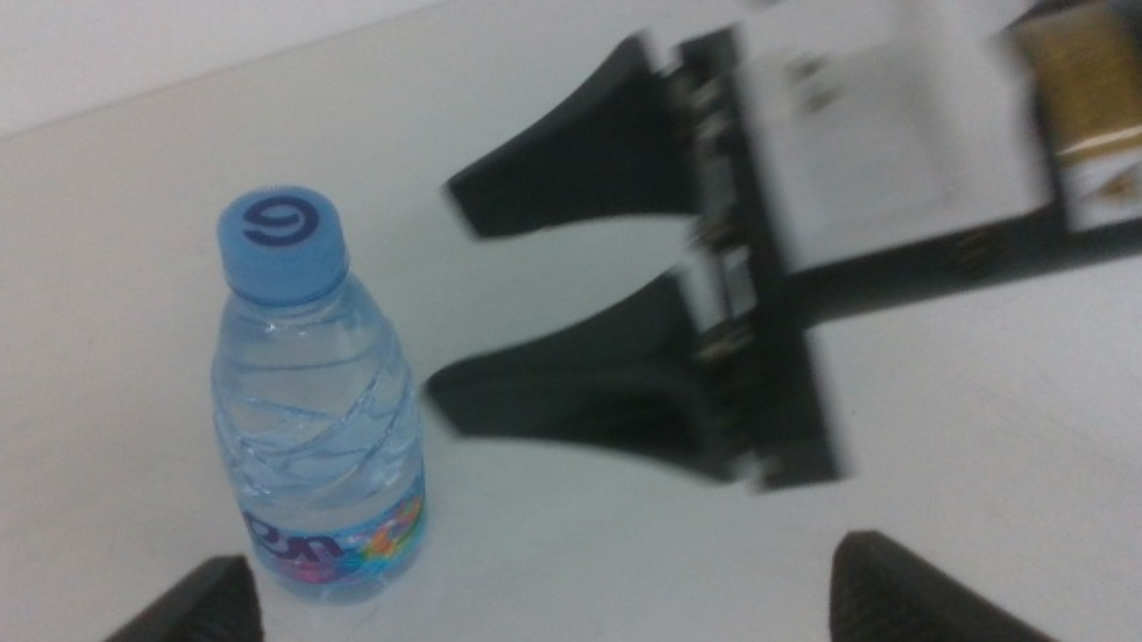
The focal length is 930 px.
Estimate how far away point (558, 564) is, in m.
0.356
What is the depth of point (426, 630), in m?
0.338
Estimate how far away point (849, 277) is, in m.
0.198
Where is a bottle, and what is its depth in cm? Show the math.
Location: (314, 405)
Endpoints: (216, 411), (409, 377)
Span in the image = sqrt((409 - 216)^2 + (411 - 377)^2) = 196 px
Physical span: about 6.0 cm
Depth = focal length * physical span / span in the image = 930 * 6.0 / 196 = 28.5 cm
